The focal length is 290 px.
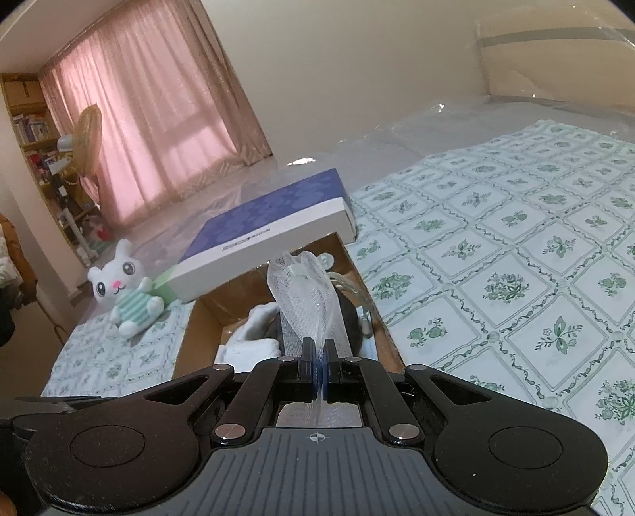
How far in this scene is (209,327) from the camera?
38.2 cm

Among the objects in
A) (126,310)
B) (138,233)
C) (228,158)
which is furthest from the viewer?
(228,158)

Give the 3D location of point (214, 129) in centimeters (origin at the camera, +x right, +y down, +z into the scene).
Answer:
(-69.8, -98.9, 176.3)

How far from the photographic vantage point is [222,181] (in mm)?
1795

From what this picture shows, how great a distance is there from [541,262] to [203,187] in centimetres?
204.2

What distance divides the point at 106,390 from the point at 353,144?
108.5 cm

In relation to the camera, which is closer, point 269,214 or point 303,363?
point 303,363

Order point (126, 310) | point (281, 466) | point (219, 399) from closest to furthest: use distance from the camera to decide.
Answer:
point (281, 466) → point (219, 399) → point (126, 310)

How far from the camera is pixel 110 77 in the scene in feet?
4.54

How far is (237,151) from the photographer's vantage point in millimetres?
1826

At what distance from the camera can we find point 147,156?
174.2 centimetres

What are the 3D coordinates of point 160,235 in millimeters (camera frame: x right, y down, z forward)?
(-675, -170, 1156)

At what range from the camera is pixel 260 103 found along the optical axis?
1111mm

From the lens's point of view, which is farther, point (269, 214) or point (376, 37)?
point (376, 37)

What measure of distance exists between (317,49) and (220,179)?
1118 mm

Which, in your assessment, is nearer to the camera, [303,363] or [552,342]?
[303,363]

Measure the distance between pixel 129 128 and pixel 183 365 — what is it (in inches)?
83.21

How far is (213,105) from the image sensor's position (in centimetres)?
167.1

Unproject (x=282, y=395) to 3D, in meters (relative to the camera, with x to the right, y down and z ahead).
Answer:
(-0.011, 0.039, 0.089)

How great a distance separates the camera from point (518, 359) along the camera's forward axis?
0.20m

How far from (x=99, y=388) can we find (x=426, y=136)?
1.06 meters

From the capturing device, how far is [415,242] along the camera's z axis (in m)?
0.39

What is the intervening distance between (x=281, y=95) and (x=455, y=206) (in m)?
1.02
